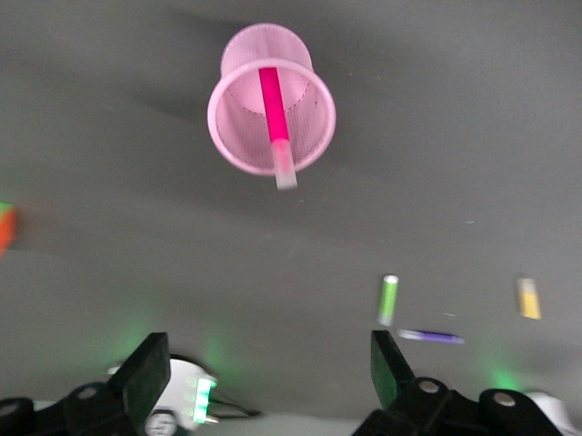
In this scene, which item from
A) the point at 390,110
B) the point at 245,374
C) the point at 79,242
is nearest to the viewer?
the point at 390,110

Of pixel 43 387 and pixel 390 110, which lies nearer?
pixel 390 110

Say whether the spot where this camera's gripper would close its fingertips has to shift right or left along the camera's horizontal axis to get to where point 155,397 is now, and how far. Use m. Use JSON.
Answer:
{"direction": "left", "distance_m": 0.044}

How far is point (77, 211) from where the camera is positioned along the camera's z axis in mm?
402

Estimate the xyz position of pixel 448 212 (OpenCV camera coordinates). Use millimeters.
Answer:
(204, -13, 461)

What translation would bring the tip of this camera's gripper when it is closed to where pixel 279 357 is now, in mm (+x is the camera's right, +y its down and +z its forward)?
(-18, 205, 529)

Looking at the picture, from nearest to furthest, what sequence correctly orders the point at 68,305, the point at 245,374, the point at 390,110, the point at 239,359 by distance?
the point at 390,110, the point at 68,305, the point at 239,359, the point at 245,374

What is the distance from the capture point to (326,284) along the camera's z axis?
21.47 inches

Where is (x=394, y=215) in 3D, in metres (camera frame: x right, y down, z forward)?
(0.130, -0.008, 0.457)

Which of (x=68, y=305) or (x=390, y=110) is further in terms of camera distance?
(x=68, y=305)

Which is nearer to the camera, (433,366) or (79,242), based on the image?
(79,242)

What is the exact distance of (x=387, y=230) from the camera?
474 millimetres

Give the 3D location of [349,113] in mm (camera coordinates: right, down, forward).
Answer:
(56, -109, 352)

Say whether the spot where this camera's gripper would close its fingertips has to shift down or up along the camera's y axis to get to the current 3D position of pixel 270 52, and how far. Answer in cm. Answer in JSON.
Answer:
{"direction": "up", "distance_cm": 17.1}

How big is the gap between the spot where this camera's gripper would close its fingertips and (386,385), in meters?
0.06

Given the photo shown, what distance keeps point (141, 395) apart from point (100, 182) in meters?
0.32

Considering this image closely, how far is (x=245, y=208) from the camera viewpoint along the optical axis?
425 millimetres

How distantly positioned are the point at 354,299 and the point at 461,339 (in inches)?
11.84

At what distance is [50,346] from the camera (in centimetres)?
59.1

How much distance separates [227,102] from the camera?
0.29 metres

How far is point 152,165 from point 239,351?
421 mm

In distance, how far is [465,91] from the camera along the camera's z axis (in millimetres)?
347

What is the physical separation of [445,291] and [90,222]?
538 mm

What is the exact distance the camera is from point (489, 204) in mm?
459

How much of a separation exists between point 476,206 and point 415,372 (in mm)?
511

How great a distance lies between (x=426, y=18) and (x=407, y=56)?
0.106ft

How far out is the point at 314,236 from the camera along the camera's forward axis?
0.47m
